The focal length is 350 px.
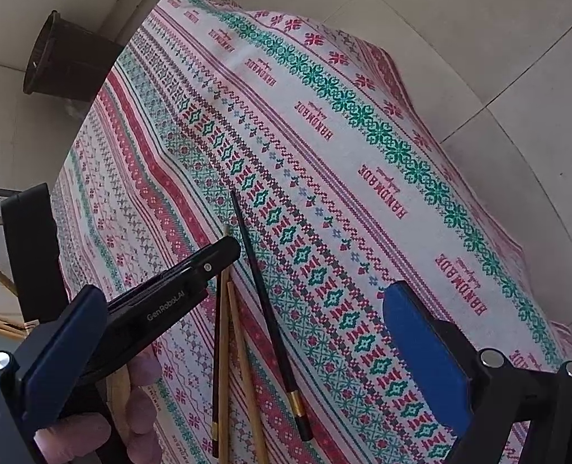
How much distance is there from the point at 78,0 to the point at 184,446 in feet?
3.910

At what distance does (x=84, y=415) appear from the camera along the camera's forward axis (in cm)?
13.7

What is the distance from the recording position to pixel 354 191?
21.2 cm

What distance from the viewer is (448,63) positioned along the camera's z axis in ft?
1.334

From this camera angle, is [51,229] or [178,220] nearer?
[51,229]

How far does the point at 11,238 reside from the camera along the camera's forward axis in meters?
0.137

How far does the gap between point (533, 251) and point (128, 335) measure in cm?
43.3

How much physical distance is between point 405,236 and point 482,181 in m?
0.279

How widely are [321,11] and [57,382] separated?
64.3 cm

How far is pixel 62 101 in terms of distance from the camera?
0.953 metres

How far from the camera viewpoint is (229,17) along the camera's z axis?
29.0cm

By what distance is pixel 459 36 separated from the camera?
392mm

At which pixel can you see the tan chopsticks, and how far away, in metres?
[247, 369], 0.250 metres

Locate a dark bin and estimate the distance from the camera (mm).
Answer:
(66, 58), 703 mm

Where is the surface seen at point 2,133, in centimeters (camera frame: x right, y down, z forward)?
(-82.1, -26.8, 72.1)

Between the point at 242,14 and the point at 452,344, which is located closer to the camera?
the point at 452,344

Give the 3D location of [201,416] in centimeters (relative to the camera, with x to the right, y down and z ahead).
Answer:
(-7.3, 17.6, 28.4)

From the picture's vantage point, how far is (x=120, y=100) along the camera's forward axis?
1.256ft
